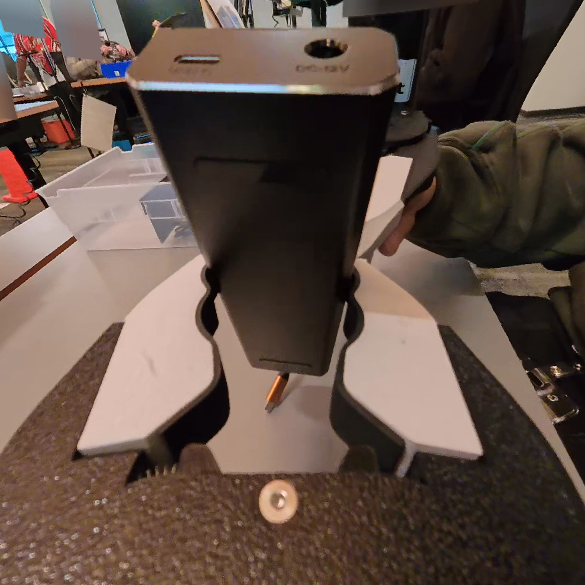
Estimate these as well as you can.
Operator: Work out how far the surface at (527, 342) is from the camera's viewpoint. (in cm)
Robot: 31.5 cm
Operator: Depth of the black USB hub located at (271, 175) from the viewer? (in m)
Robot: 0.071 m
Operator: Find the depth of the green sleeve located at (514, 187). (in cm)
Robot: 26.7 cm
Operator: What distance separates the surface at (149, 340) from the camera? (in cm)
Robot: 8.3 cm
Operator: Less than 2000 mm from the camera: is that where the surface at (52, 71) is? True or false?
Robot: false
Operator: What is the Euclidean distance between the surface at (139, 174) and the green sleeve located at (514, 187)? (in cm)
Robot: 59.2 cm
